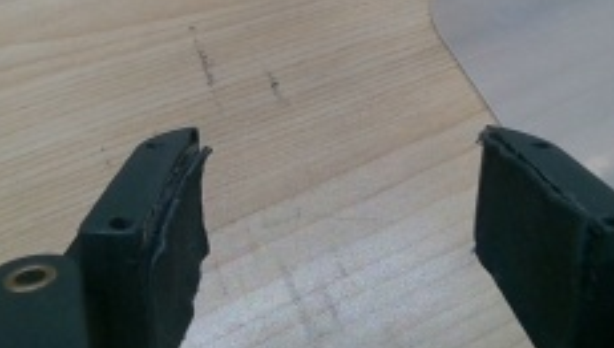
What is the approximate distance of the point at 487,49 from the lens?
187 millimetres

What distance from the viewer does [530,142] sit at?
9.6 cm

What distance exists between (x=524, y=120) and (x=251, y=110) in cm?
9.1

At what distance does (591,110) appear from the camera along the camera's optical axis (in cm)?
15.3

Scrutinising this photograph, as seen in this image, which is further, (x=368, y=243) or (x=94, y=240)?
(x=368, y=243)

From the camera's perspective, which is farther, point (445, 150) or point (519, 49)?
point (445, 150)

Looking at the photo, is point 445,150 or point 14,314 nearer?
point 14,314

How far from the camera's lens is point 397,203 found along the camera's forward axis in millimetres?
188

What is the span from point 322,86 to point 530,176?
0.127 metres

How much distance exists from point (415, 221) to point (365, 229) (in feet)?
0.053

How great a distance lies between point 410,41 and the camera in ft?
0.702

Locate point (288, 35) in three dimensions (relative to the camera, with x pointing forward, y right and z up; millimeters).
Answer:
(217, -7, 53)

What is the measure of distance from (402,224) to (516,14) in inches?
2.81

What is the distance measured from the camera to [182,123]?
20.2 cm

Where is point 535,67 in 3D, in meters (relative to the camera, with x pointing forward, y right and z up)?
(0.168, 0.066, 0.031)

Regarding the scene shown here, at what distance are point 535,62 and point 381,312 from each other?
0.280ft

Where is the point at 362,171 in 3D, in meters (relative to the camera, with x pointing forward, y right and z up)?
(0.193, 0.018, 0.001)

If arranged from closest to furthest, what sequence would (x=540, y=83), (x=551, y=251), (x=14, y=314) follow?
(x=14, y=314) → (x=551, y=251) → (x=540, y=83)

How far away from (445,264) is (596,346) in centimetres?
10.2

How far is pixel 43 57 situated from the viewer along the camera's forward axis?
216mm

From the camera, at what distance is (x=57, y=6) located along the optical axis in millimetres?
226

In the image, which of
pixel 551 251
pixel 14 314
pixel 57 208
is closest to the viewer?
pixel 14 314

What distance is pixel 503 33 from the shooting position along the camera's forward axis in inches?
6.91
